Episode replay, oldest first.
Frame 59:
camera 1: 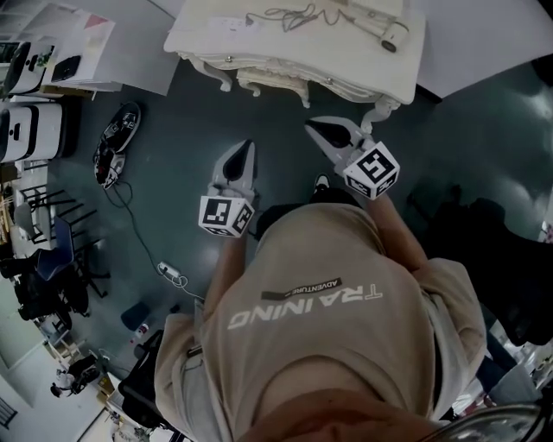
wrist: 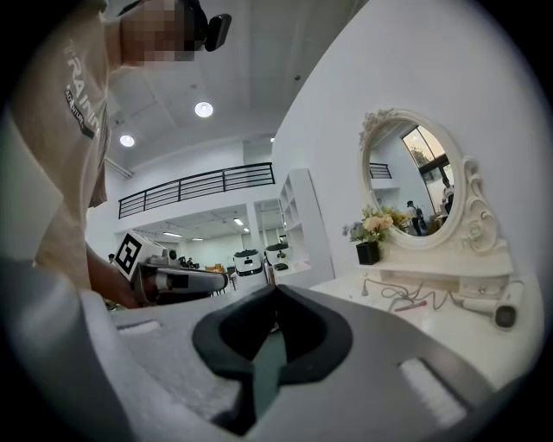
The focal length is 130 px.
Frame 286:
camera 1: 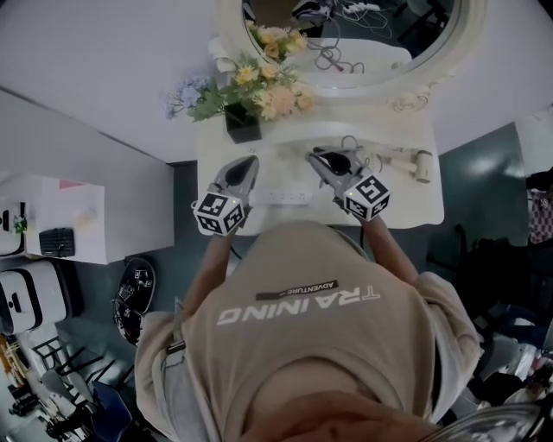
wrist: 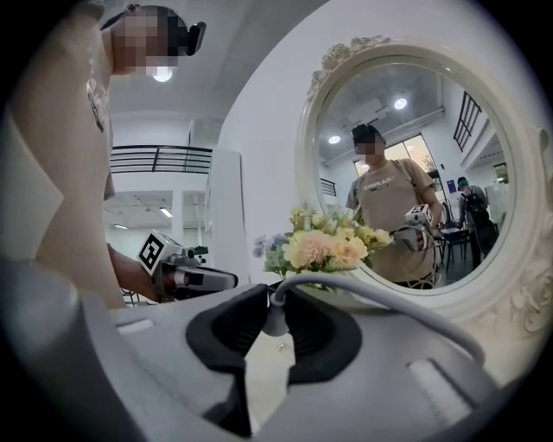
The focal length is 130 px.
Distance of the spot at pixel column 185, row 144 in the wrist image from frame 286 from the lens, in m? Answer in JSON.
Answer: {"value_m": 2.97}
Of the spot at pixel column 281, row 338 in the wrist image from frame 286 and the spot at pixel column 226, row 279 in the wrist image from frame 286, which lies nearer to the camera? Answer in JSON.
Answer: {"value": "spot at pixel column 226, row 279 in the wrist image from frame 286"}
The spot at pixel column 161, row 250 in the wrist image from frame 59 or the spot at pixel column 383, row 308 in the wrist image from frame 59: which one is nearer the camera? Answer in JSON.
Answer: {"value": "spot at pixel column 161, row 250 in the wrist image from frame 59"}
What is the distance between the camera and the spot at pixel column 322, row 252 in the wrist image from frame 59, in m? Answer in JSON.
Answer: {"value_m": 1.38}
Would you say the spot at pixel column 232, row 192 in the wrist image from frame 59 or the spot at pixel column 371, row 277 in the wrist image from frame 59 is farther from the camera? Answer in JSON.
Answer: {"value": "spot at pixel column 232, row 192 in the wrist image from frame 59"}
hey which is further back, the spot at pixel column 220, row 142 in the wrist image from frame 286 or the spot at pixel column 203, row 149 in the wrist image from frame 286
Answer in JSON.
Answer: {"value": "spot at pixel column 203, row 149 in the wrist image from frame 286"}
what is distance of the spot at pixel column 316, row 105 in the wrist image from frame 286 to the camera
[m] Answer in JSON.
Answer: {"value_m": 0.32}
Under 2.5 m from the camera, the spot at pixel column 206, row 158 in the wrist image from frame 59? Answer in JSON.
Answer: {"value": false}
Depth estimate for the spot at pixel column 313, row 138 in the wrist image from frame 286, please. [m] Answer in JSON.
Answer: {"value_m": 0.36}
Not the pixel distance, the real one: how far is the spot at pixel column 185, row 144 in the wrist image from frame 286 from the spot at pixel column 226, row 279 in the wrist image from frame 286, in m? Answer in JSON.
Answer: {"value_m": 4.39}
